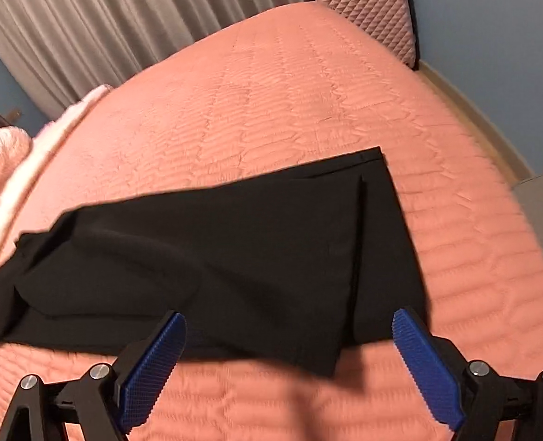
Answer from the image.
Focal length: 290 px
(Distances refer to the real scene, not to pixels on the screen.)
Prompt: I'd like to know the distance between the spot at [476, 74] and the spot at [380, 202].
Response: 1.03 meters

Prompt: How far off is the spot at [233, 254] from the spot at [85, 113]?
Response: 1.37 meters

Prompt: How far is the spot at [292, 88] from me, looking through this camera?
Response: 0.42 meters

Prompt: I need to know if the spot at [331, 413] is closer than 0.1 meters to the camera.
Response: No

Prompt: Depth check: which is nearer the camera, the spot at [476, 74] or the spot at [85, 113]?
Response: The spot at [476, 74]

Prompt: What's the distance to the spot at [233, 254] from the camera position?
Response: 0.24 meters

